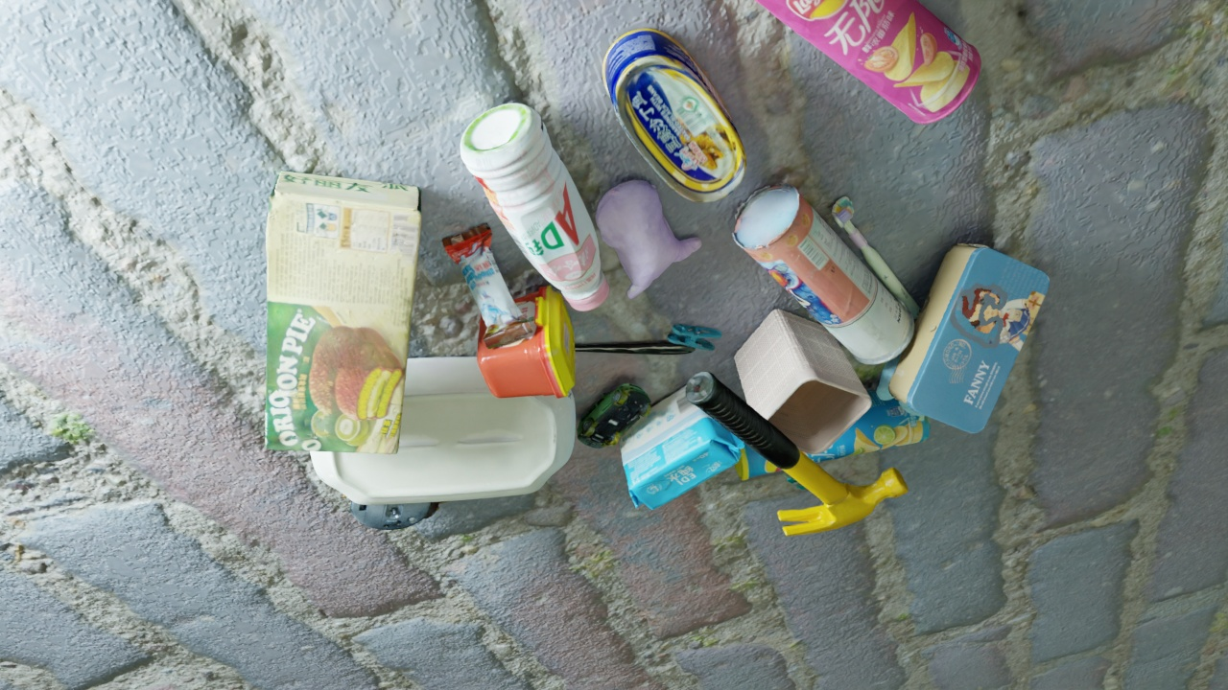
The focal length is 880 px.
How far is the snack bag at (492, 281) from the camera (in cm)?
76.5
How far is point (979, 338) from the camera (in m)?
0.822
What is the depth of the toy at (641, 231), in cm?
77.0
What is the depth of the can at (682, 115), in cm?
69.2
